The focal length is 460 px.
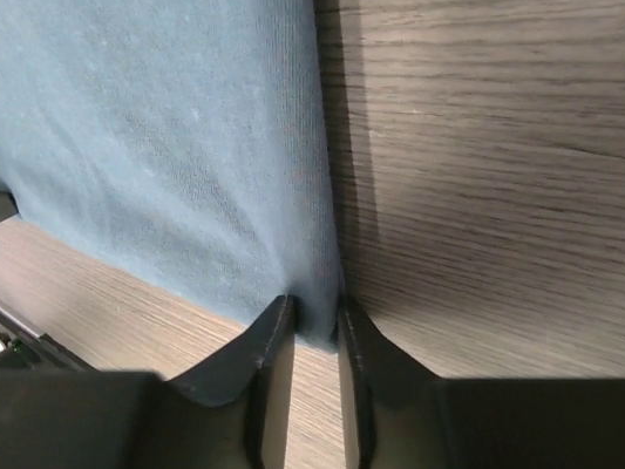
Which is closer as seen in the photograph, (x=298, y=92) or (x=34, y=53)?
(x=298, y=92)

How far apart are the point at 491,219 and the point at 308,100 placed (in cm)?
5.1

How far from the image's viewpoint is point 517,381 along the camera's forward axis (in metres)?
0.034

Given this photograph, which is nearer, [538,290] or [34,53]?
[538,290]

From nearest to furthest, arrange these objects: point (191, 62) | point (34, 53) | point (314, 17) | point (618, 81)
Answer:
1. point (618, 81)
2. point (314, 17)
3. point (191, 62)
4. point (34, 53)

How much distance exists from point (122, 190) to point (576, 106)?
16.9 cm

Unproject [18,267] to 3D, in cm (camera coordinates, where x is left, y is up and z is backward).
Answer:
(25.1, -2.9, -39.4)

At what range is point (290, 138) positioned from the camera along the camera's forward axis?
11.8cm

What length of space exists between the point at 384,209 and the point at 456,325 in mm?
39

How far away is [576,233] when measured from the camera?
94 millimetres

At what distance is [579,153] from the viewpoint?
8.6 cm

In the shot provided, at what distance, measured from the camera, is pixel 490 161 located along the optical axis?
0.098 meters

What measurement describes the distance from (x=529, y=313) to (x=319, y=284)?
0.190ft

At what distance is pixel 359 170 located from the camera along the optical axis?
0.121 metres

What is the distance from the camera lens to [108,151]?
0.183 metres

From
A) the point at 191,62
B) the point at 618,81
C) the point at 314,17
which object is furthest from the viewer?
the point at 191,62

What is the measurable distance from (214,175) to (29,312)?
410 millimetres

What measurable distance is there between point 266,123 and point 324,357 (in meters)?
0.094

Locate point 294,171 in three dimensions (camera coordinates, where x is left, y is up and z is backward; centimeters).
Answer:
(0.5, 1.6, -12.2)

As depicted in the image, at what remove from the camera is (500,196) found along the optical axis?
3.95 inches

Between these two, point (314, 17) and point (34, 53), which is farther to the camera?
point (34, 53)

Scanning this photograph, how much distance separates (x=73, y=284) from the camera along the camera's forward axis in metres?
0.324

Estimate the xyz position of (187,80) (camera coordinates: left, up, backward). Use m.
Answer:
(0.036, 0.045, -0.135)
